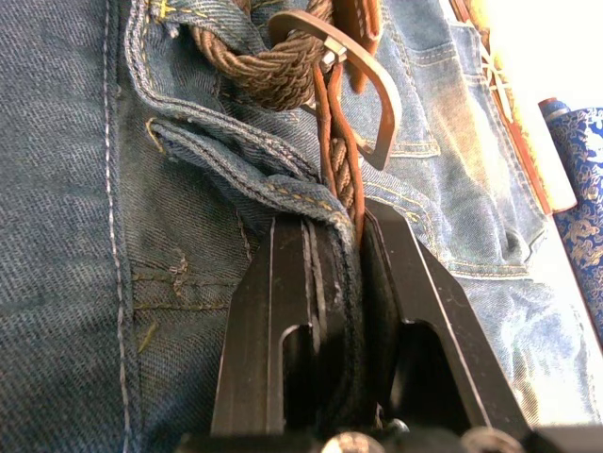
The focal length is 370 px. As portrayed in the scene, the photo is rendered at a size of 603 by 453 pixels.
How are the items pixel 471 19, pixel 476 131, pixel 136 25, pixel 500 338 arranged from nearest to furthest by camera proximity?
pixel 136 25
pixel 500 338
pixel 476 131
pixel 471 19

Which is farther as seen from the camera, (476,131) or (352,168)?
(476,131)

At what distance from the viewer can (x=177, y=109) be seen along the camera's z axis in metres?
0.08

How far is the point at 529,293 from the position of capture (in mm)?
269

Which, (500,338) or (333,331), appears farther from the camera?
(500,338)

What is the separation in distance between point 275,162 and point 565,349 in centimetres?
36.2

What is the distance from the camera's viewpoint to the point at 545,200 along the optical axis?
0.47 m

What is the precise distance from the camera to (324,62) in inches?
3.25

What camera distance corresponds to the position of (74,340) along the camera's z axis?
2.85 inches

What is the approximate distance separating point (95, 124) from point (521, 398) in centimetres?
28.5

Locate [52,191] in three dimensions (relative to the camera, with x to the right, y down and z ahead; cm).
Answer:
(-5.5, -0.7, 8.1)

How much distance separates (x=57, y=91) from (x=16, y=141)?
0.02 meters

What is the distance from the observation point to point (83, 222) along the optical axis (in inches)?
3.23

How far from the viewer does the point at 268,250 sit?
6.6 cm

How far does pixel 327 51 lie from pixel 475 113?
0.27 m

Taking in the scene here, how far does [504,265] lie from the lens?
261 millimetres

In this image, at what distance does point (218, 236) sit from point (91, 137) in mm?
39

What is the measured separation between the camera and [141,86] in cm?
9.1

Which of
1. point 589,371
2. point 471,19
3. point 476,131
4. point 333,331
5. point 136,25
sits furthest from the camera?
point 471,19

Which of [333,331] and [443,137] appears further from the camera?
[443,137]

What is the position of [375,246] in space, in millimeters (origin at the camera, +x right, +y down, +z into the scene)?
(13, 4, 68)

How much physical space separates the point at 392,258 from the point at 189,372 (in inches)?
1.97

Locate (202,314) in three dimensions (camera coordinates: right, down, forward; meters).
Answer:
(-0.024, 0.022, 0.088)
